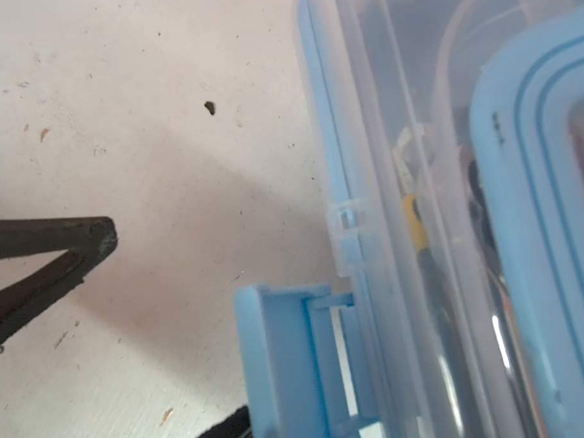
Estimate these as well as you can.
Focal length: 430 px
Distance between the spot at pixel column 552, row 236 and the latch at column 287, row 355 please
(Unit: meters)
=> 0.066 m
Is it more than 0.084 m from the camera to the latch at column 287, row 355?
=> yes
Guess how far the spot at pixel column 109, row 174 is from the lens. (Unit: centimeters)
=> 23.6 cm
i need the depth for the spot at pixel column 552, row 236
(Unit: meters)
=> 0.087 m
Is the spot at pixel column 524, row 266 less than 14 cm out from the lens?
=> yes
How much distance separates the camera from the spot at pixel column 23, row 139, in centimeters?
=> 24.7 cm
